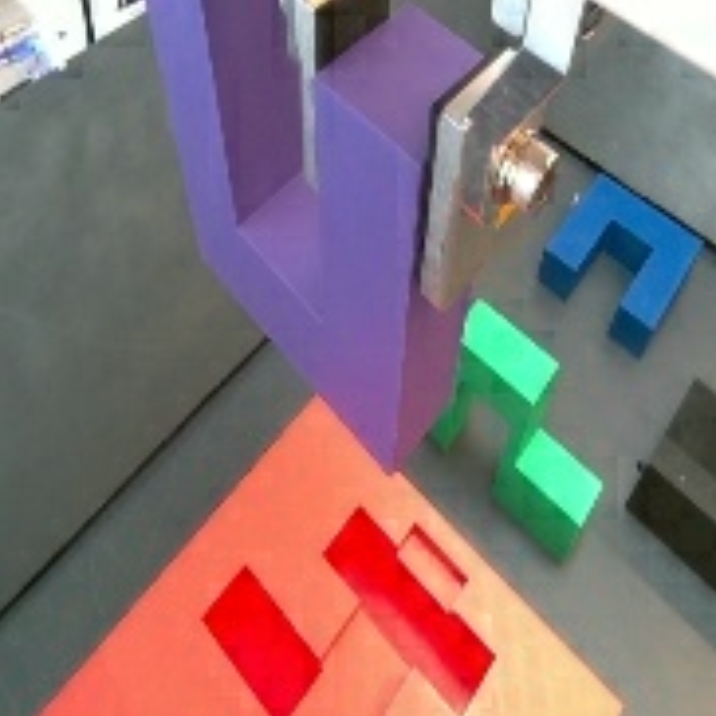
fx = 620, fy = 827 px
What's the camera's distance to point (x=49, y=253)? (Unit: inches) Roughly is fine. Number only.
16
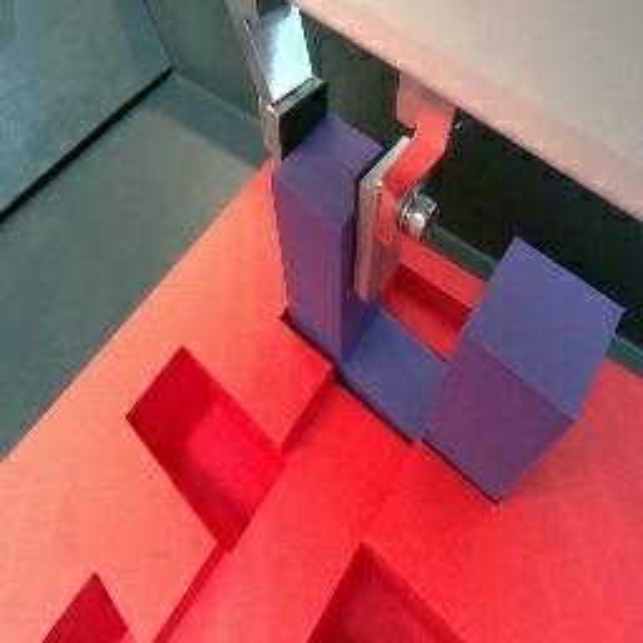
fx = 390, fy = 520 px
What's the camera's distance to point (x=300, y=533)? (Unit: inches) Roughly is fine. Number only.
6
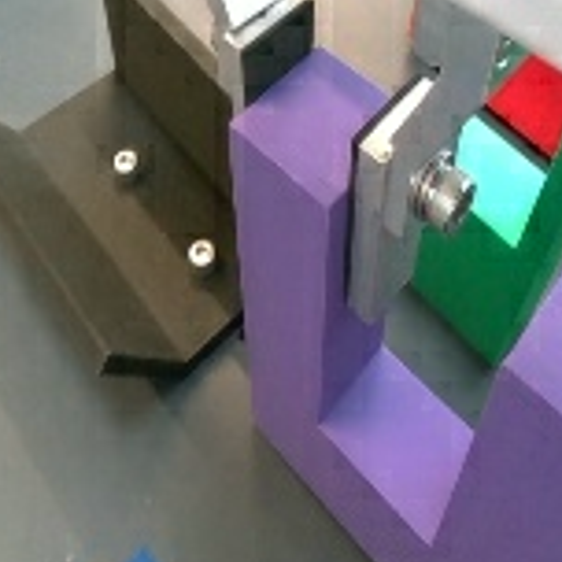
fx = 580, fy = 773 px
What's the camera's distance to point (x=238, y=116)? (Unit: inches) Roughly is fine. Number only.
5
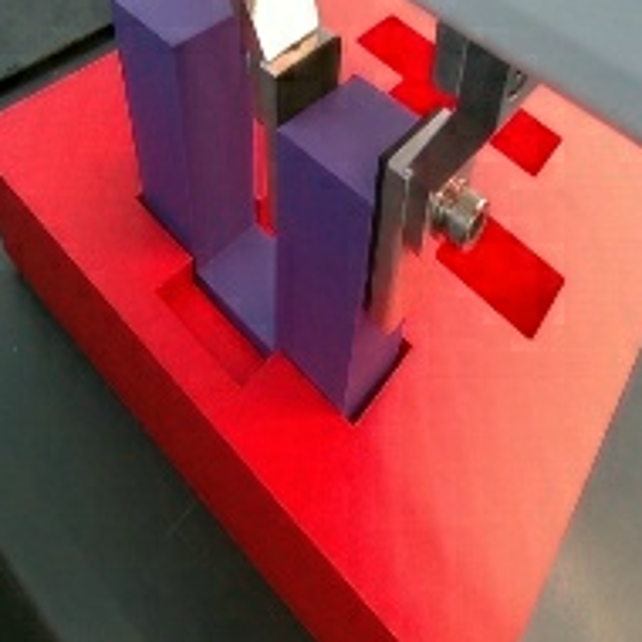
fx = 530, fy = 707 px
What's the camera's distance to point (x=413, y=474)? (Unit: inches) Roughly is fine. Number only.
6
